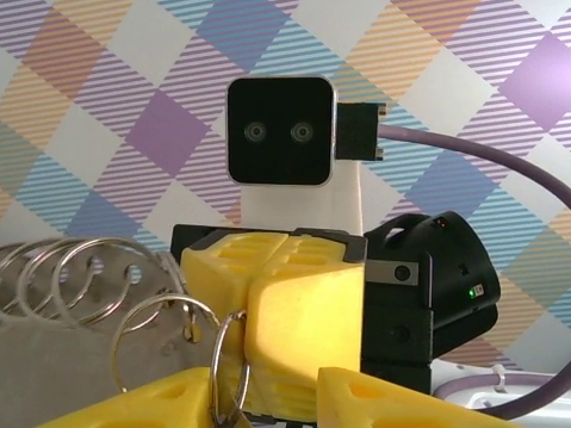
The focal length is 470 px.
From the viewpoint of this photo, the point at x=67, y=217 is 0.675 metres away.
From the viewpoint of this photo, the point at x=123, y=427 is 0.070 metres away.
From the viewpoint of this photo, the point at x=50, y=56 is 0.620 metres away.
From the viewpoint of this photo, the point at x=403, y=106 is 0.614 metres away.
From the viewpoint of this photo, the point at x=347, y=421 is 0.069 metres away.
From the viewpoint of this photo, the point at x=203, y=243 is 0.141 metres away.
